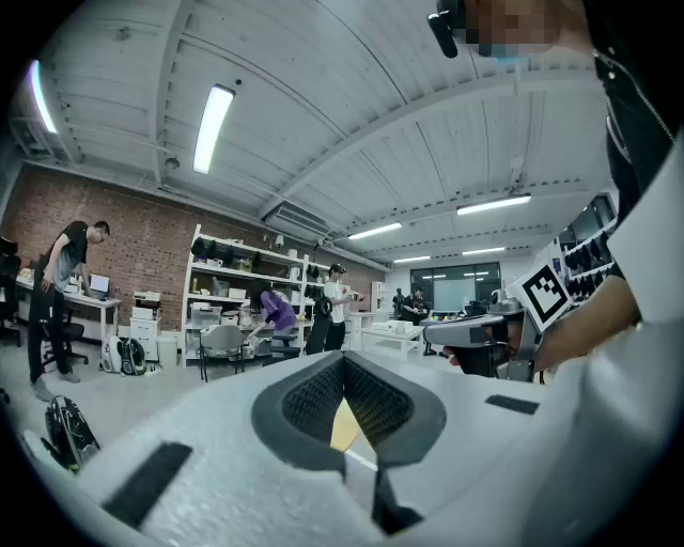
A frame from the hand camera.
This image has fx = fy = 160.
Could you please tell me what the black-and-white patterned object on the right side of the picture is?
A square fiducial marker

For this image, determine the depth of the shelving seen at column 227, row 299. Answer in feet.
approx. 6.9 feet

How far into the scene is the spot at column 307, row 176, counting from the camera, in feet?
approx. 6.6 feet

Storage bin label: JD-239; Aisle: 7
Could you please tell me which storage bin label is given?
The storage bin label given is JD-239.

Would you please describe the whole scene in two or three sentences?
A gripper with dark, textured fingers is in the foreground of a large indoor room with a white ceiling and long bright lights. Several people are standing or bending around the room, near tables, chairs and white shelves. A brick wall runs along the left side, and part of a person close to the camera is visible on the right.

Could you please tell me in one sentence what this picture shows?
This is a wide-angle view from a gripper in a bright workshop or office space, with several people, desks and shelves in the background.

What's the depth of the spot at column 369, row 191 in this frame, in feet?
approx. 8.5 feet

Who's closer to the camera, the spot at column 230, row 174 or the spot at column 362, row 232?
the spot at column 230, row 174

